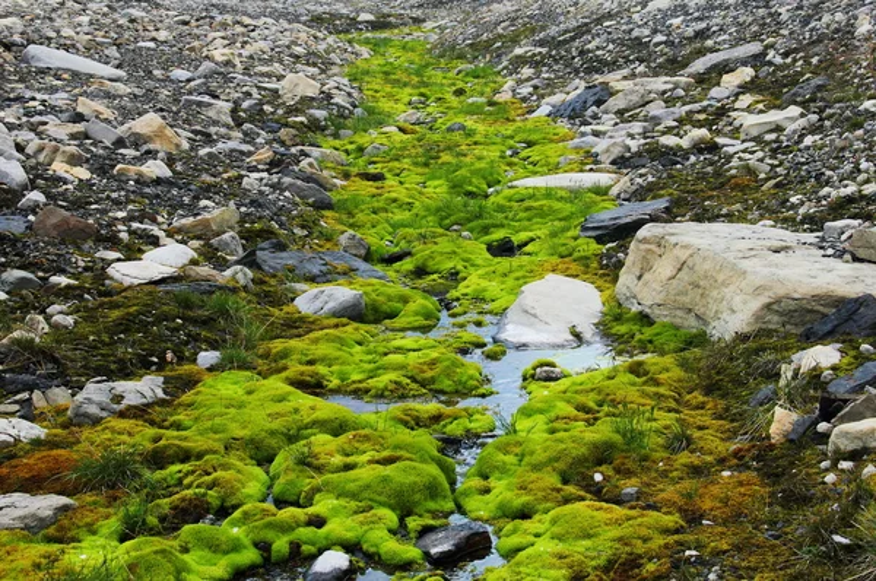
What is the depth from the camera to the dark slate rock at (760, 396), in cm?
705.9
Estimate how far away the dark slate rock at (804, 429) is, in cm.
637.9
